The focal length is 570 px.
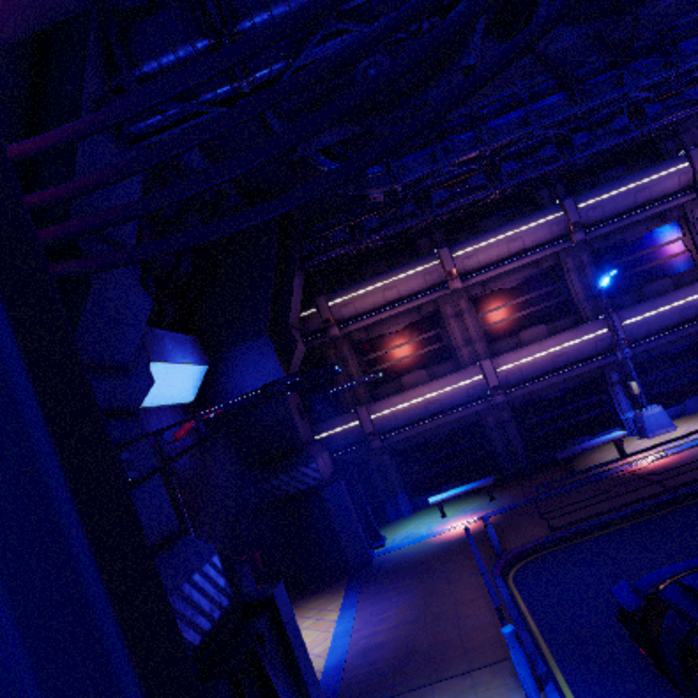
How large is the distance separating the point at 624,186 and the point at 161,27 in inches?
749

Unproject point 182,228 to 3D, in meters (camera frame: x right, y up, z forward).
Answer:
(-4.58, 3.27, 15.93)

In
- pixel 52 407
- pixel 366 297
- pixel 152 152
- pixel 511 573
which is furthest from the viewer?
pixel 366 297

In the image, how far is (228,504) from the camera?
18.6 m

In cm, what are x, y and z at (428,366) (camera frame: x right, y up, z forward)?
(325, -78, 2297)

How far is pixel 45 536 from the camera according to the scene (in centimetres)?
92

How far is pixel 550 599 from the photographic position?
11414 mm

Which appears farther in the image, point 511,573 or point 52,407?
point 511,573

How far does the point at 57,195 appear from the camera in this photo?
3955mm

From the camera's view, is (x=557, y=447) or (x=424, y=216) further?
(x=557, y=447)

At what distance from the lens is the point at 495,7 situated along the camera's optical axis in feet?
45.6

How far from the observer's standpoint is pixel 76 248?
678 centimetres

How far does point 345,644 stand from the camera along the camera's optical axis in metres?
12.4

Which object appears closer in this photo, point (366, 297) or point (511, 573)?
point (511, 573)

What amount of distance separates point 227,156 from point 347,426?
10.7 m

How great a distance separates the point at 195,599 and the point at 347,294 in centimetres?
1582

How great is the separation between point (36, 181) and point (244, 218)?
458 cm

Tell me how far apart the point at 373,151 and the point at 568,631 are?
9.82 m

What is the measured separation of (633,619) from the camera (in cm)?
741

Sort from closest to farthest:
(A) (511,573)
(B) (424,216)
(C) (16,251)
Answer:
(C) (16,251)
(A) (511,573)
(B) (424,216)

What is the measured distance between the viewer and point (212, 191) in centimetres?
1669

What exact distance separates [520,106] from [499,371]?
9493mm

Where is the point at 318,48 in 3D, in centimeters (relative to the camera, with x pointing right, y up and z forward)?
(-38, 382, 750)
